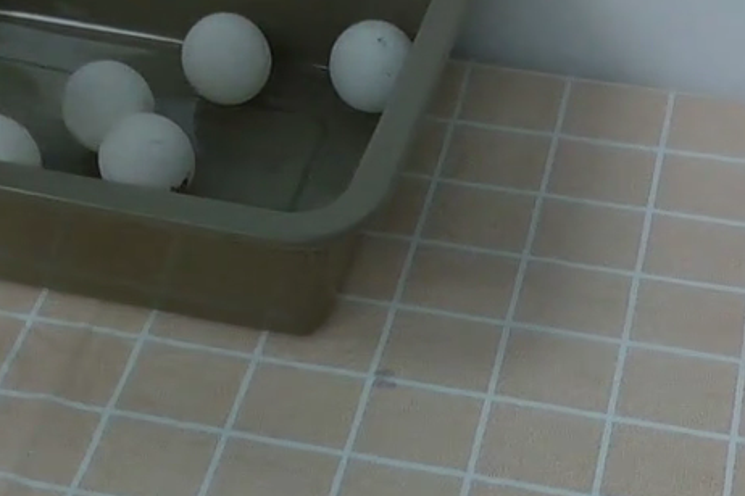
What's the depth to the ball near (228, 57) in meters? A rough figure will do. Just the number.
0.64
Verify: width of the ball near (228, 57) > 0.08 m? Write 1 for yes and 0 for no.
0
